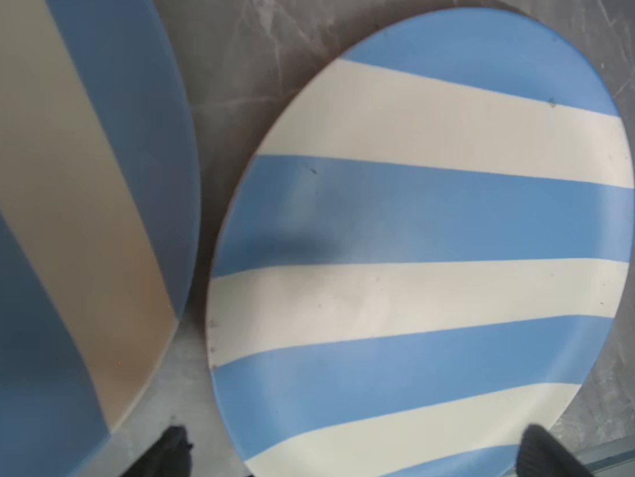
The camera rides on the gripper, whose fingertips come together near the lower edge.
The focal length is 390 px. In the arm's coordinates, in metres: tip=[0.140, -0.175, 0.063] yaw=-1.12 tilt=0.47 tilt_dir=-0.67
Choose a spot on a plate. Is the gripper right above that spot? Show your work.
Plate: at (430, 228)
Where the gripper would land: (291, 339)
Offset right in the image ≈ 0.060 m
Offset up in the image ≈ 0.031 m
Image right, in the arm's axes = (cos(yaw), sin(yaw)) = (cos(-1.12), sin(-1.12)) = (0.436, -0.900)
Image up, in the arm's axes = (-sin(yaw), cos(yaw)) = (0.900, 0.436)
Move = offset right × image right + offset up × image up = 0.060 × (0.436, -0.900) + 0.031 × (0.900, 0.436) = (0.054, -0.040) m
New position = tip + move = (0.140, -0.175) + (0.054, -0.040) = (0.194, -0.215) m
Distance to move = √(0.054² + (-0.040)²) = 0.067 m
Lined up (within 0.02 m)? 0.067 ≥ 0.02, so no
